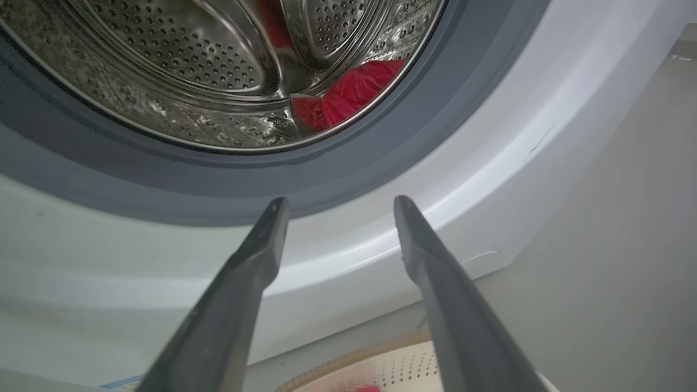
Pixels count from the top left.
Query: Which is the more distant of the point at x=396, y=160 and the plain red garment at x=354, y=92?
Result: The plain red garment at x=354, y=92.
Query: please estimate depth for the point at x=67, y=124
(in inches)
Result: ~5.9in.
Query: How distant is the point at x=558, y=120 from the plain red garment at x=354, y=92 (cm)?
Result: ~22.2cm.
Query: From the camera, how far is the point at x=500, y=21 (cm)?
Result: ~17.2cm.
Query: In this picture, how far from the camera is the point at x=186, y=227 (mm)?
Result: ~203mm.
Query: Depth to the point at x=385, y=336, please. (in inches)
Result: ~17.2in.
